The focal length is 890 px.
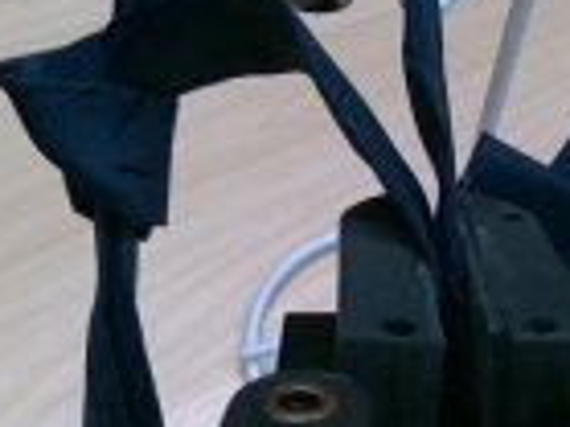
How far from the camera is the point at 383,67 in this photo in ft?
1.574

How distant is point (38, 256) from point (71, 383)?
64mm

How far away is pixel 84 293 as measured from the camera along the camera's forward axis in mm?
354

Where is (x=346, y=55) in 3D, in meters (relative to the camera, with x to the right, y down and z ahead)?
(0.034, -0.084, 0.485)

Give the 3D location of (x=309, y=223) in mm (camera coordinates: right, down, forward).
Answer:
(12, 5, 390)

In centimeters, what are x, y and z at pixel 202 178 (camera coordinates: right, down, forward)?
(-3.5, -1.5, 40.5)

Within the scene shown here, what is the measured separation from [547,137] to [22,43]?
268 mm

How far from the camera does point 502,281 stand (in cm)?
9.0

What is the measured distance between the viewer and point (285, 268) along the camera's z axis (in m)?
0.363

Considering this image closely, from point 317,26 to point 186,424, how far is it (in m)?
0.263

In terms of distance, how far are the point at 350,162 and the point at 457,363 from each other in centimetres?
33.2

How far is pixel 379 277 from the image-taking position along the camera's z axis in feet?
0.311

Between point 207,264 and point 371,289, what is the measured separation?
27.9 cm

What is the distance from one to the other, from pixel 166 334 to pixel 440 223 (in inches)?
9.83

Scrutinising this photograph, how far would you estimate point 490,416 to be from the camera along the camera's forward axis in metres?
0.081

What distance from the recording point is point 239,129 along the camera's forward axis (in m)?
0.432

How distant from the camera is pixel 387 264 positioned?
0.098 meters

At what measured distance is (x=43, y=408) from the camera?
1.033 feet
